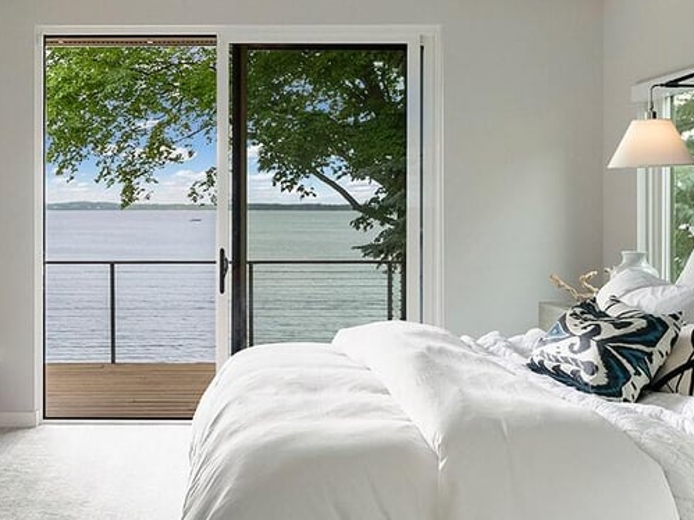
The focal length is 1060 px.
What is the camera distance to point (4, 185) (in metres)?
5.26

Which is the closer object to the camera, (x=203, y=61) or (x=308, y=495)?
(x=308, y=495)

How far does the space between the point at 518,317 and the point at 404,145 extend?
106 centimetres

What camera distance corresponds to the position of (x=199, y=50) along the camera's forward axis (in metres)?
6.74

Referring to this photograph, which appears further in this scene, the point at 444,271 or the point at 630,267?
the point at 444,271

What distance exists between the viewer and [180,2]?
5297mm

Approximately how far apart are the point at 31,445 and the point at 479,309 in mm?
2336

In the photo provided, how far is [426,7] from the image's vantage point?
5.46 meters

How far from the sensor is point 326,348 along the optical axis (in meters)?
3.64

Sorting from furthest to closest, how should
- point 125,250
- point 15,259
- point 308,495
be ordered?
1. point 125,250
2. point 15,259
3. point 308,495

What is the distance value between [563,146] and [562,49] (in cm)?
50

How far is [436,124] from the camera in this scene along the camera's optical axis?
5.50 meters

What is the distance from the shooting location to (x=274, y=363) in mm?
3278

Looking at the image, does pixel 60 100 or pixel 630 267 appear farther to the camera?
pixel 60 100

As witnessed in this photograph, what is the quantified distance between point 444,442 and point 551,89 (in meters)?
3.70

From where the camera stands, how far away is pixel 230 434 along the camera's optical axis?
2.53 m

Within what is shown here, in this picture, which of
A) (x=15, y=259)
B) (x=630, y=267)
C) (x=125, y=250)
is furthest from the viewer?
(x=125, y=250)

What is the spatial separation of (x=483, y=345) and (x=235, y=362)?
871 millimetres

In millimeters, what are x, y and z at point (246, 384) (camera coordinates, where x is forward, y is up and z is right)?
(2997, -351, -287)

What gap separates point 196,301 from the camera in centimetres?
676

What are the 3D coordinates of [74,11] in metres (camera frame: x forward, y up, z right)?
(5.26, 1.27, -1.39)

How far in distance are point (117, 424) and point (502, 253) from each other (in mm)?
2181

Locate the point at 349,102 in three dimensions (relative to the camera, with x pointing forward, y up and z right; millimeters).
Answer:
(5526, 825, 8)
